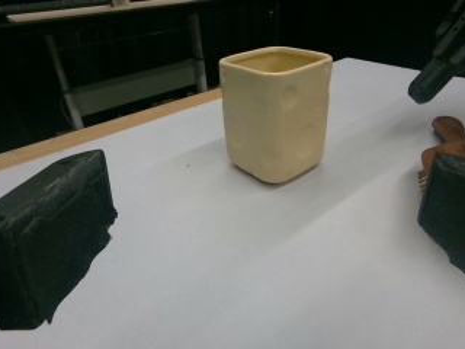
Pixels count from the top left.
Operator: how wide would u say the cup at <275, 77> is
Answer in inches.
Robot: 3.8
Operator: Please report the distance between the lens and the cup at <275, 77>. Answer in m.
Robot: 0.243
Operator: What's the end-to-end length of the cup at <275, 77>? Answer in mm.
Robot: 138
